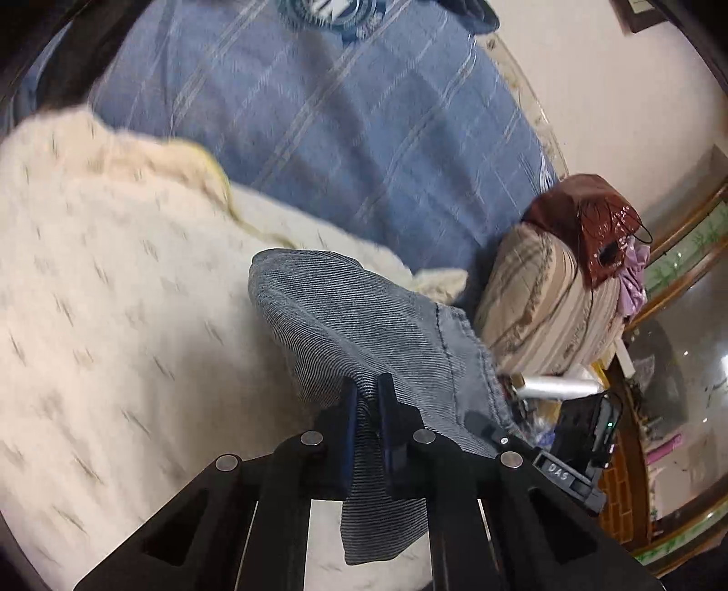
1. Which is farther out, the point at <301, 131> or the point at <487, 124>?
It's the point at <487, 124>.
2. Roughly how far is the point at <301, 131> from the point at <390, 395> in the actual scene?
Close to 32 centimeters.
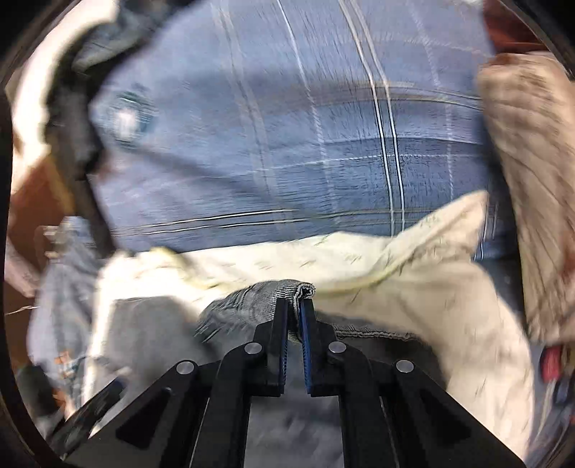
3. Which is farther out, the point at <329, 110> or the point at <165, 197>?
It's the point at <165, 197>.
4. Roughly how far is the point at <420, 186> from the point at <165, 197> in the actual scene?
Close to 42 centimeters.
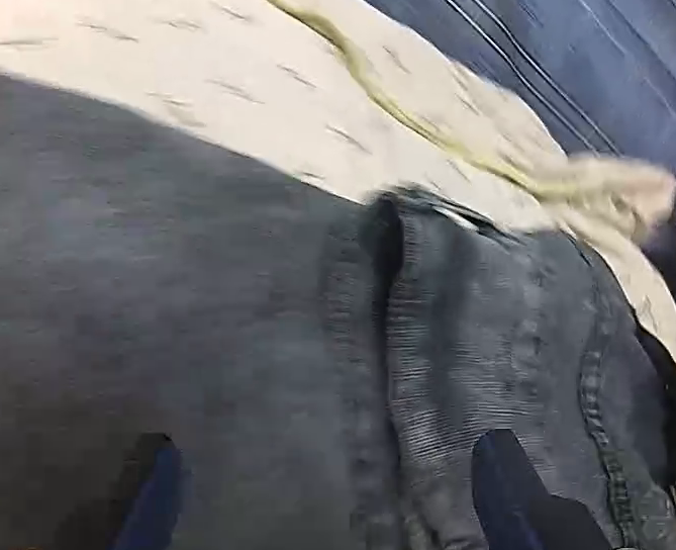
5. Which is farther out, the point at <494, 484> or the point at <575, 109>?
It's the point at <575, 109>.
6. Roughly how far is the point at <37, 302> from the point at <575, 109> in the actual scene?
Close to 48 centimeters.
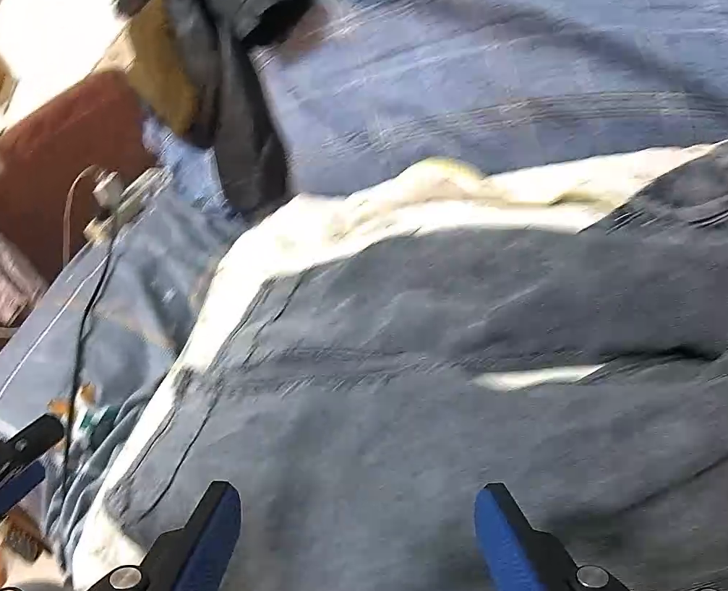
7. Which is farther out, the point at <29, 292> or the point at <180, 553>?
It's the point at <29, 292>.
8. Roughly how far is the point at <377, 55> from the point at <180, 553> in the actual scene?
Close to 52 centimeters.
